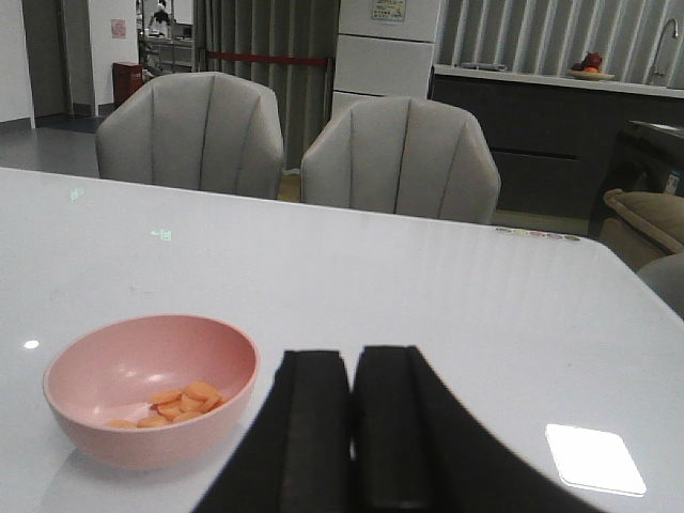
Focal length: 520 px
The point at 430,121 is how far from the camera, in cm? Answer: Depth: 132.2cm.
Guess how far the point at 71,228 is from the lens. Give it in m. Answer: About 0.725m from the camera.
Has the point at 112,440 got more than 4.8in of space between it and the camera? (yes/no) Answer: Yes
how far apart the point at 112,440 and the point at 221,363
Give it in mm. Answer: About 120mm.
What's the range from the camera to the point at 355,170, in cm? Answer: It's 133.3cm away.
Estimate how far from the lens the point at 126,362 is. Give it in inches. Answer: Roughly 15.5in.
